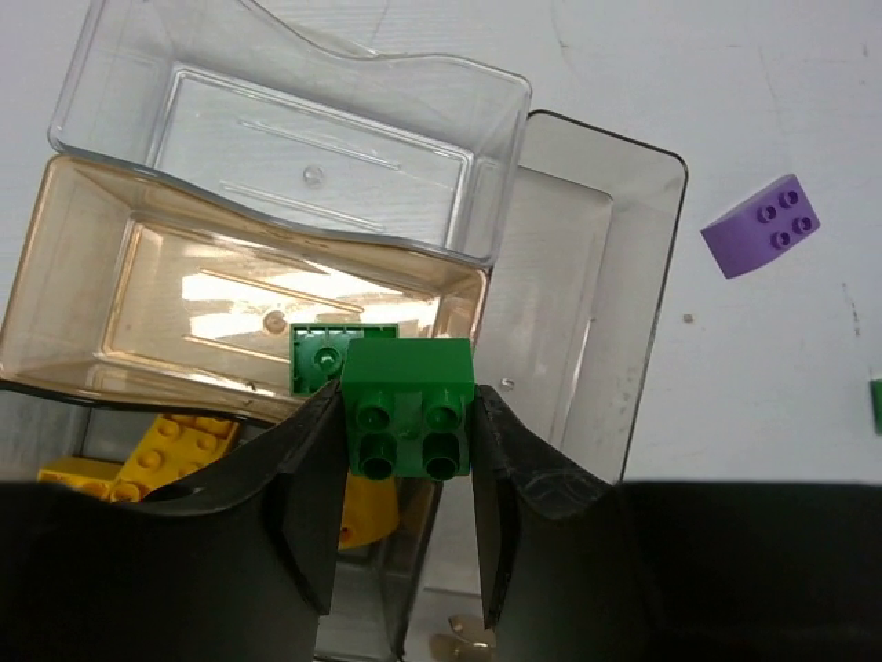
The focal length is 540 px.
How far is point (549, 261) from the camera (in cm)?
28.3
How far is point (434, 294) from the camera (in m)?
0.270
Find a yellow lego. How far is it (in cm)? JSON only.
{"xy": [93, 476], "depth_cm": 22.0}
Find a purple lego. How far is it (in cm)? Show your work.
Pixel: (776, 217)
Edge pixels: (716, 259), (806, 199)
Size in the image = √((806 − 716)² + (259 − 199)²) = 108 px
Real size ≈ 5.7 cm
Depth = focal length × real size ÷ size in the image = 540 × 5.7 ÷ 108 = 28.5 cm
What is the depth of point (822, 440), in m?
0.313
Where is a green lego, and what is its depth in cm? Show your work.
Pixel: (408, 386)
Edge pixels: (407, 338), (407, 476)
Size in the image = 476 − 338 = 138 px
Real size ≈ 3.6 cm
Depth = focal length × real size ÷ size in the image = 540 × 3.6 ÷ 138 = 14.1 cm
